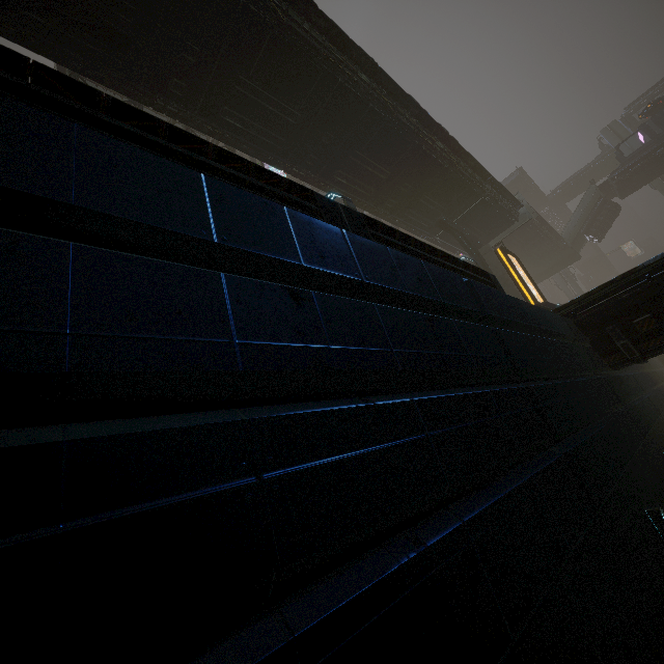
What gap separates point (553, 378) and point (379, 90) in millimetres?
13740

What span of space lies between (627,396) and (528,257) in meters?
34.6

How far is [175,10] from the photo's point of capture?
389 inches

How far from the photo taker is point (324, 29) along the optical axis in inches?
472

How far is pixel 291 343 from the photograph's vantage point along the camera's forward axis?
2186mm

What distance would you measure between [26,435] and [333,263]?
7.81 feet

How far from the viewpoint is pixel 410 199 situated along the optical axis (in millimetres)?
20000

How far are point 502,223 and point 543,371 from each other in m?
23.6

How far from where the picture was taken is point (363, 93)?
13789 mm

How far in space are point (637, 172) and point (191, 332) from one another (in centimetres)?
5040

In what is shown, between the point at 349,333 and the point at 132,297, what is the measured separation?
4.97ft

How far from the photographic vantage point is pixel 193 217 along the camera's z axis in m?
2.21

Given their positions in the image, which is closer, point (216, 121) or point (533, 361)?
point (533, 361)

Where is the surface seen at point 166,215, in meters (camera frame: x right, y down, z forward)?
(-1.03, -0.73, 2.07)

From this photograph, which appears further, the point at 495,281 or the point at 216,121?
the point at 216,121

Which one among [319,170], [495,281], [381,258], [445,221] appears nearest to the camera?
[381,258]

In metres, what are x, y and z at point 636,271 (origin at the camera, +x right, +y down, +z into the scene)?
(7.68, -1.53, 8.38)

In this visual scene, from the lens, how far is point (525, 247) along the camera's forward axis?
36406 mm

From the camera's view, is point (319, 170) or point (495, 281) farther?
point (319, 170)

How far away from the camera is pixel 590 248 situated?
7525cm

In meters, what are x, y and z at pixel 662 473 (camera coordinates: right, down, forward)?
(8.24, 3.53, 8.28)

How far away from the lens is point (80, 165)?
6.10 feet

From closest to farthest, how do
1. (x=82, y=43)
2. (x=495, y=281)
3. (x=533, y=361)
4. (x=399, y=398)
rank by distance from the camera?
(x=399, y=398)
(x=533, y=361)
(x=495, y=281)
(x=82, y=43)
